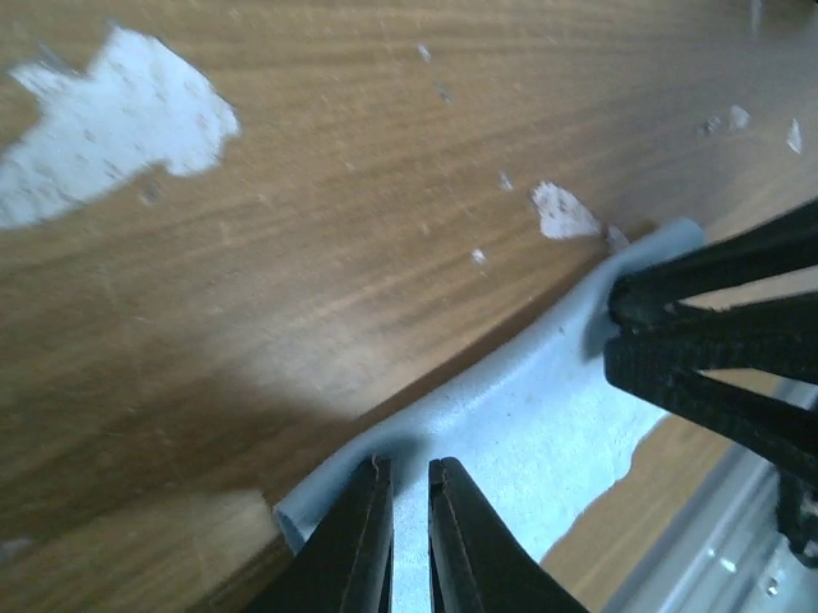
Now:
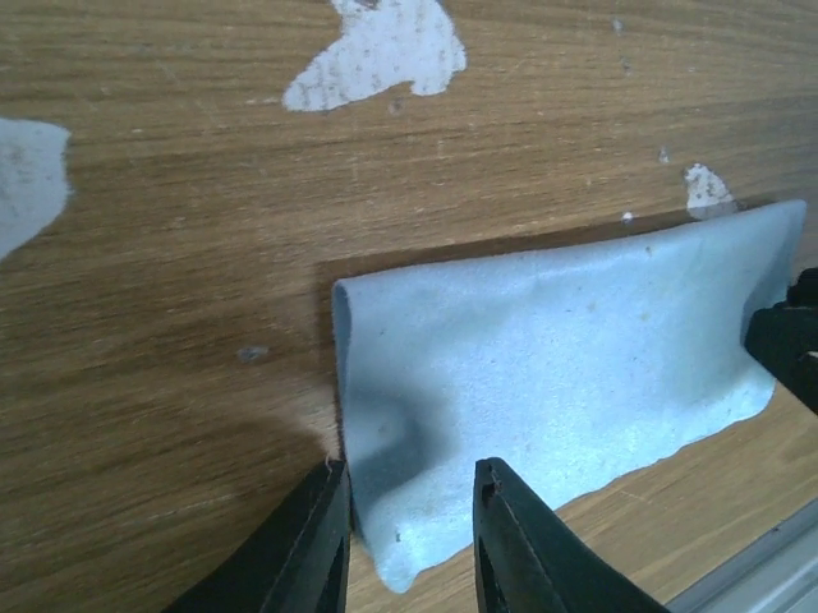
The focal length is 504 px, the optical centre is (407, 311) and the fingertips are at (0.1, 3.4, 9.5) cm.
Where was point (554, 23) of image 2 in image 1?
[345, 60]
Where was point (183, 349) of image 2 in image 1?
out of view
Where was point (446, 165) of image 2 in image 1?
[238, 250]
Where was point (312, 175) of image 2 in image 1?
[41, 306]
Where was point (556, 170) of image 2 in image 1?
[382, 224]
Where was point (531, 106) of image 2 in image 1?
[335, 159]
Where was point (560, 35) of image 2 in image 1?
[356, 72]
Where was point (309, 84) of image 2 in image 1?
[6, 191]
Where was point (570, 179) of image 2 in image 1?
[402, 230]
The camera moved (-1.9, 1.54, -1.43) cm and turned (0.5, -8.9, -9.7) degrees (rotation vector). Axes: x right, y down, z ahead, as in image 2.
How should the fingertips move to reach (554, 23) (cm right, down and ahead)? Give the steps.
Same point in image 1: (345, 60)
Lens distortion: small
With the camera's turn undone = (345, 60) rotated by (-0.5, 8.9, 9.7) degrees = (466, 65)
Shift in x = 466 − 554 = -88 px
Pixels from centre = 466 − 407 = 59 px
Depth = (focal length × move right − pixels from centre × move ahead) / shift = (504 × (-1.9) − 59 × (-1.43)) / (-88) = (-957.6 − (-84.37)) / (-88) = -873.23 / (-88) = 9.9 cm
Right of the camera = (x − centre x) × depth / focal length = (554 − 407) × 9.9 / 504 = 2.9 cm
Down from the camera = (y − centre y) × depth / focal length = (23 − 311) × 9.9 / 504 = -5.7 cm
Offset = (right, down, depth) − fingertips = (2.9, -5.7, 9.9) − (0.1, 3.4, 9.5) = (2.8, -9.1, 0.4) cm
Is that point where the fingertips would close? no
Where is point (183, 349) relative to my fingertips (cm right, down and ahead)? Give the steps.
Same point in image 1: out of view, so can't triangulate
Estimated depth ≈ 7.8 cm
Right of the camera = (x − centre x) × depth / focal length = (183 − 407) × 7.8 / 504 = -3.5 cm
Down from the camera = (y − centre y) × depth / focal length = (349 − 311) × 7.8 / 504 = 0.6 cm
Offset = (right, down, depth) − fingertips = (-3.5, 0.6, 7.8) − (0.1, 3.4, 9.5) = (-3.6, -2.8, -1.7) cm
Is that point where the fingertips would close? no
